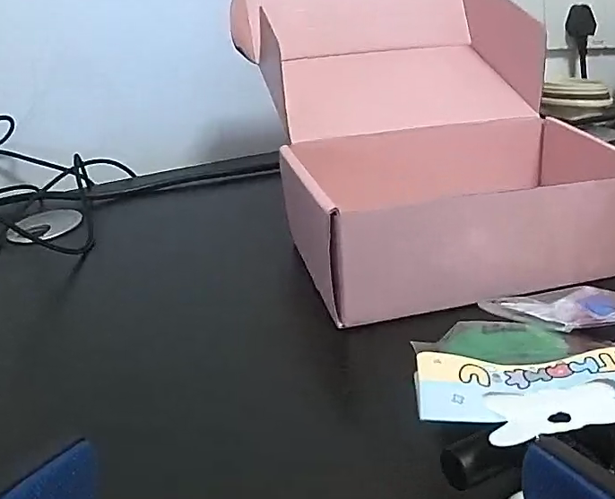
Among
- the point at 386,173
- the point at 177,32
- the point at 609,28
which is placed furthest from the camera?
the point at 609,28

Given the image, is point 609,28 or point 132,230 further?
point 609,28

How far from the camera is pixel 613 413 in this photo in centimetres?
17.1

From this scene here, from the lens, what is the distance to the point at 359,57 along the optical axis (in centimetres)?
46.7

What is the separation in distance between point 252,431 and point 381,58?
1.020 feet

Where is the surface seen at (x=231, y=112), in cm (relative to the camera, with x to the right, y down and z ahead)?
(-6.8, -12.3, 59.1)

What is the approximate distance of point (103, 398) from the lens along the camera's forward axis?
0.891 feet

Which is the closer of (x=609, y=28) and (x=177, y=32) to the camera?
(x=177, y=32)

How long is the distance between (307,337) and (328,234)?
50mm

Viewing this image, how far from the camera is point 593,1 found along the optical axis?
644 millimetres

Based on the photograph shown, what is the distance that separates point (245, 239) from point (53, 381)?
16.5 centimetres

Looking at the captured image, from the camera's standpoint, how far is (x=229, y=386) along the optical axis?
0.903 ft

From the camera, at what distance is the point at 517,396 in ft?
0.63

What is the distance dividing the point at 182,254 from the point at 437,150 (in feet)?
0.55

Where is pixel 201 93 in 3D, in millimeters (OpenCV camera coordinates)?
(-94, -138, 579)

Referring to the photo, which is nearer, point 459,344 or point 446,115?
point 459,344

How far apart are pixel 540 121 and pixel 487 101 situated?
3.7 centimetres

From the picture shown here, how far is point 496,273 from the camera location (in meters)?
0.31

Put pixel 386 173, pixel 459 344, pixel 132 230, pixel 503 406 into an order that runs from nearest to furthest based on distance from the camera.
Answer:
1. pixel 503 406
2. pixel 459 344
3. pixel 386 173
4. pixel 132 230

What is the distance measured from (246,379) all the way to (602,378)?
147 mm

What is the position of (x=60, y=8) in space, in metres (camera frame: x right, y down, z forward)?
(-0.209, -0.207, 0.519)

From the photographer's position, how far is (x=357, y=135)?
1.288 ft

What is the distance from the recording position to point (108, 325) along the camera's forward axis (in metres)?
0.33
